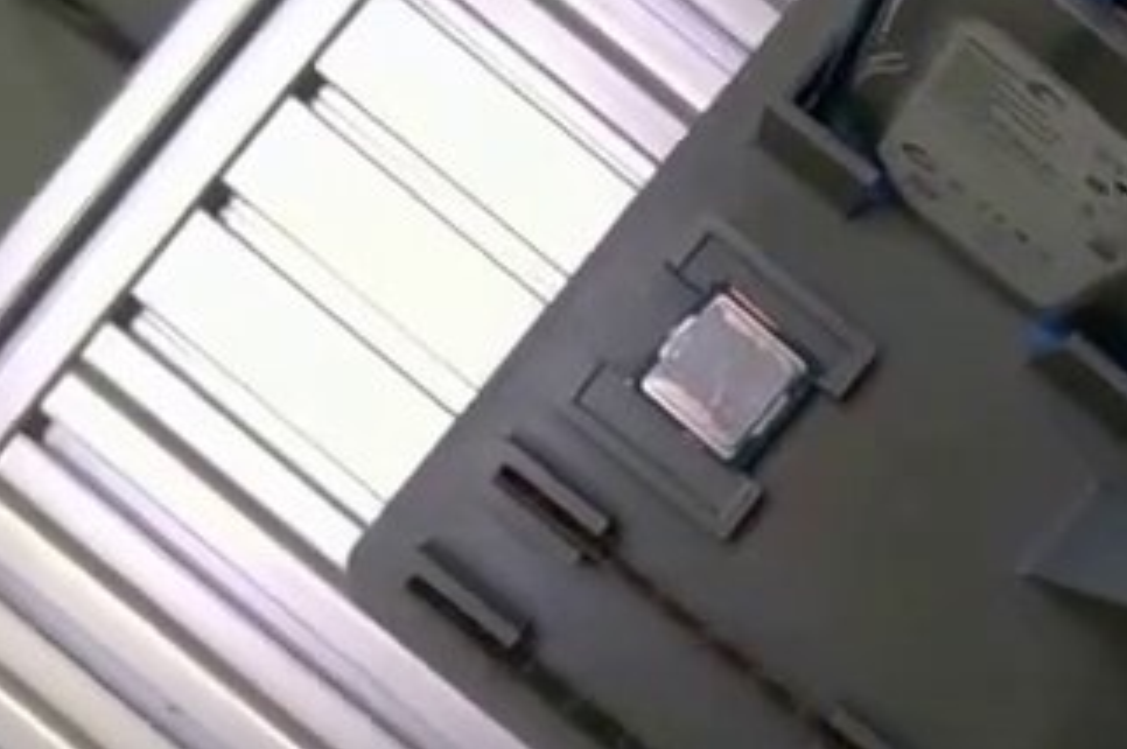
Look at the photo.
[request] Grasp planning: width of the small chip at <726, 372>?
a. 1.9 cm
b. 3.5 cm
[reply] b. 3.5 cm
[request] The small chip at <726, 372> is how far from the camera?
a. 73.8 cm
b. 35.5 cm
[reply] b. 35.5 cm
